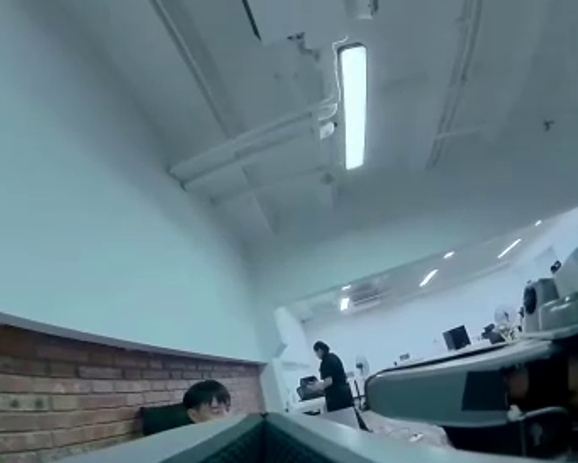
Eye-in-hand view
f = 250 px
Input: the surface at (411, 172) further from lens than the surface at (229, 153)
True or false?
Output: true
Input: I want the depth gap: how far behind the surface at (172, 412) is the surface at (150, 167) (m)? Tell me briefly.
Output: Looks like 0.69 metres.
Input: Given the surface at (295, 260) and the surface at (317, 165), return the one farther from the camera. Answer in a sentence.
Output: The surface at (295, 260) lies farther out.
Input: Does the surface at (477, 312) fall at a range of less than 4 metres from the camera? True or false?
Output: false
